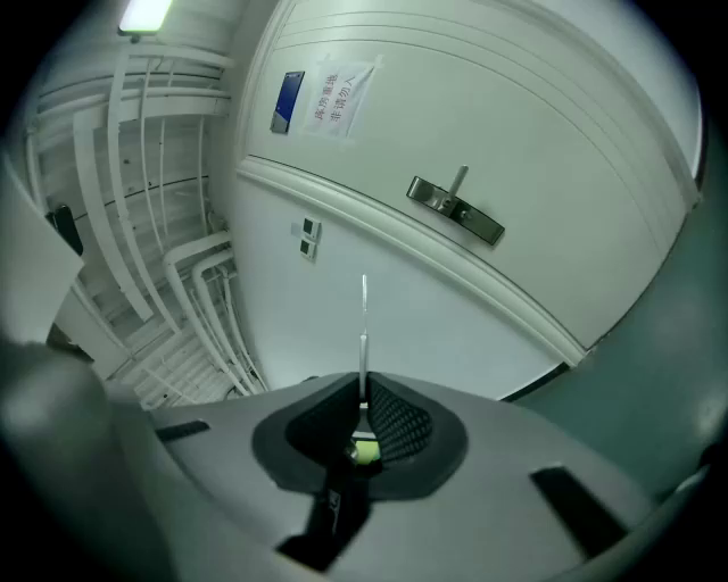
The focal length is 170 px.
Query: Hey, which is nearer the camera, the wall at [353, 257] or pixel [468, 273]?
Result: Pixel [468, 273].
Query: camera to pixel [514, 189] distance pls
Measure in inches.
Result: 14.6 in.
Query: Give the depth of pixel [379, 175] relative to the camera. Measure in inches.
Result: 20.4 in.
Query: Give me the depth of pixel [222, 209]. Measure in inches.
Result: 37.5 in.
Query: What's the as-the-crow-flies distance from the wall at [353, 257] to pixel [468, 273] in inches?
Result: 17.8 in.
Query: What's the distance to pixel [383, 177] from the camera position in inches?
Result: 20.3 in.
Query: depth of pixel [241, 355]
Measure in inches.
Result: 76.5 in.
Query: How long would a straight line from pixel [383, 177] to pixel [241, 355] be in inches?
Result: 102.0 in.
